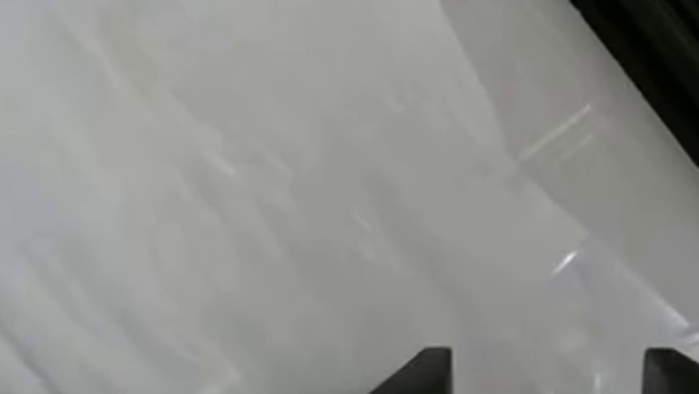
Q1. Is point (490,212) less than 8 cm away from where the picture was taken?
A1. no

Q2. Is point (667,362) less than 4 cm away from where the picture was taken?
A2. no

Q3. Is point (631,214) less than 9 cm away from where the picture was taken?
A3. no

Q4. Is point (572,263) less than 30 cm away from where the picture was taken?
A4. yes

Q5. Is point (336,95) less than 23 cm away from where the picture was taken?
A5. yes

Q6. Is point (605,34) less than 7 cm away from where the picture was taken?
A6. no

